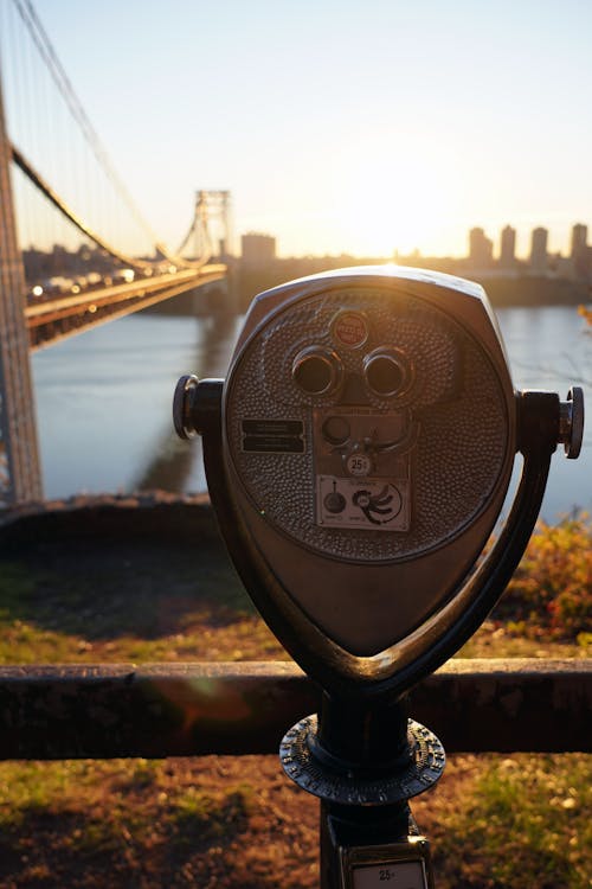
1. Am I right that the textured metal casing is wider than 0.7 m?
no
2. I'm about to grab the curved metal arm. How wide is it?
roughly 0.44 m
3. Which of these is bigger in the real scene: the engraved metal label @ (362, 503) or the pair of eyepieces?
the pair of eyepieces
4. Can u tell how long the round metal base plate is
roughly 0.20 m
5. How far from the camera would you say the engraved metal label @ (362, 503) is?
roughly 1.57 m
